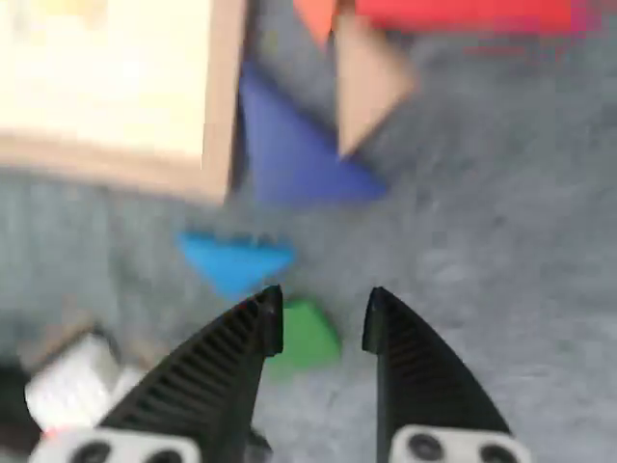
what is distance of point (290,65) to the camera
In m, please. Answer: About 0.149 m from the camera.
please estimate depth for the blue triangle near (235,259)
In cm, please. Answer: 17.7 cm, roughly.
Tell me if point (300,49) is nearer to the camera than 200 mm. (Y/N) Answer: Y
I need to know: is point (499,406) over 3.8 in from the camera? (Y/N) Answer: Y
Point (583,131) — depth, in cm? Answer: 15.0 cm from the camera.
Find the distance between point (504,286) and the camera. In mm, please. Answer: That's 181 mm.
